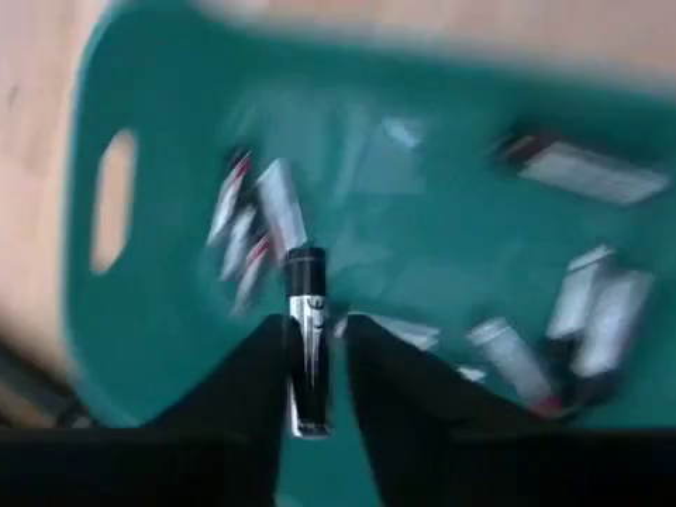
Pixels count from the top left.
To stop the small battery seen at x=617, y=309 from being pushed sideways into the silver-and-black battery seen at x=304, y=259, which side of the small battery seen at x=617, y=309 should a stopper go on, right or left, as the camera sees it?
1) left
2) right

1

If x runs from the photo's left edge rightward, is the small battery seen at x=617, y=309's x minus the silver-and-black battery seen at x=304, y=259's x negative?
1) no
2) yes

1

